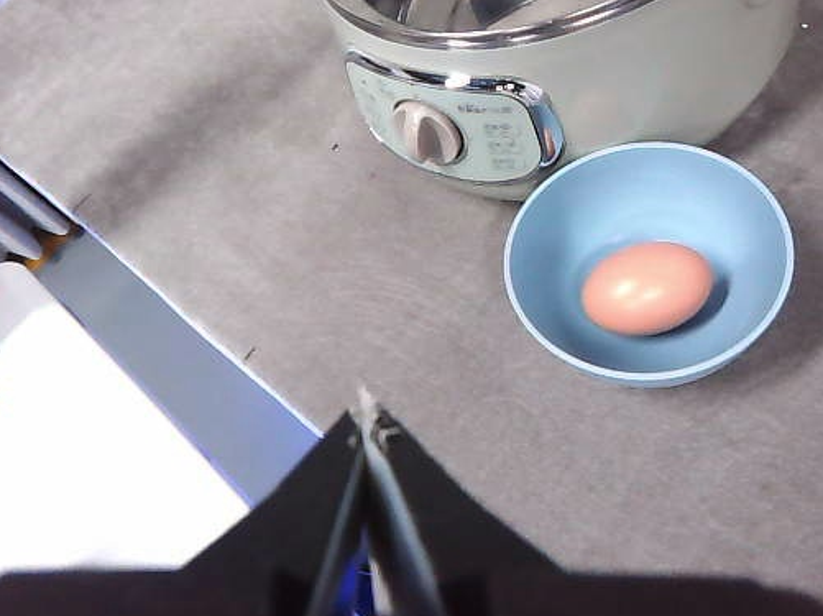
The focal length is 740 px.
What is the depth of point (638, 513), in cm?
33.0
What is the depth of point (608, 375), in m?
0.315
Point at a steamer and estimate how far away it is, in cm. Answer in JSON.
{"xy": [552, 58], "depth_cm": 31.2}
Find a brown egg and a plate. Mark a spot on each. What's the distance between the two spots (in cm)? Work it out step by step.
Brown egg: at (646, 288), depth ≈ 33.8 cm
Plate: at (717, 204), depth ≈ 35.4 cm
Gap across the image ≈ 5.6 cm
Depth gap = 35.4 - 33.8 = 1.6 cm
Total distance = sqrt(gap across the image^2 + depth gap^2) = sqrt(5.6^2 + 1.6^2) = 5.8 cm
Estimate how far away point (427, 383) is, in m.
0.397
